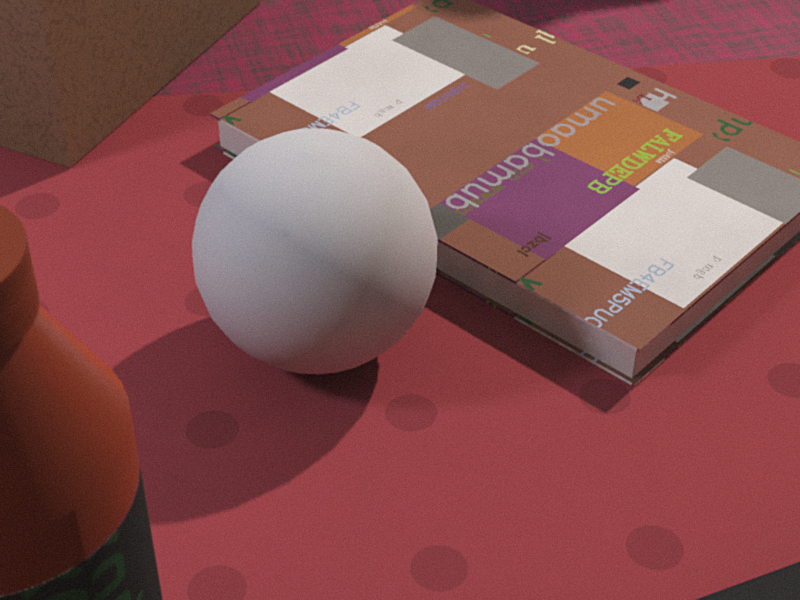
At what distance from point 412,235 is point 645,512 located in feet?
0.30

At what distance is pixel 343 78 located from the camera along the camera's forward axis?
1.618ft

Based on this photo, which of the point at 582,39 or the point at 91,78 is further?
the point at 582,39

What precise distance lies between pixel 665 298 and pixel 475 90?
0.396 feet

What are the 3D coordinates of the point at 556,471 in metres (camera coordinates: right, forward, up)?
(0.041, 0.372, -0.045)

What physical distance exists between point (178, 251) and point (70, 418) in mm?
206

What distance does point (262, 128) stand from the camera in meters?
0.47

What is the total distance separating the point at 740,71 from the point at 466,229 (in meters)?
0.16

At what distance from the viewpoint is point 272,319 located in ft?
1.19

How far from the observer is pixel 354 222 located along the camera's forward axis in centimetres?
35.7

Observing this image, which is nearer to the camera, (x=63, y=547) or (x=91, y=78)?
(x=63, y=547)

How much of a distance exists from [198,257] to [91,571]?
5.41 inches

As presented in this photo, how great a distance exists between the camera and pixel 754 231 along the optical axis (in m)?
0.43

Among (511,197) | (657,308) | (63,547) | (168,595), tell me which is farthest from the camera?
(511,197)

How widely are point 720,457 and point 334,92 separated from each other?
0.19 meters

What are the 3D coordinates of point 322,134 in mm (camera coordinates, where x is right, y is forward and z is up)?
(-20, 374, 44)

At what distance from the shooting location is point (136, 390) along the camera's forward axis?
39.5cm

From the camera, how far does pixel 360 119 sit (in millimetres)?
473

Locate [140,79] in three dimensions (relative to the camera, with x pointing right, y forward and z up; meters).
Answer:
(-0.091, 0.498, 0.077)

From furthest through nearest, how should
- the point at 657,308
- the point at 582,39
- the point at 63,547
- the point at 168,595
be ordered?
1. the point at 582,39
2. the point at 657,308
3. the point at 168,595
4. the point at 63,547

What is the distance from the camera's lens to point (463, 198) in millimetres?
440

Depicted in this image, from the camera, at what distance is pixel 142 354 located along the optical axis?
0.41 metres
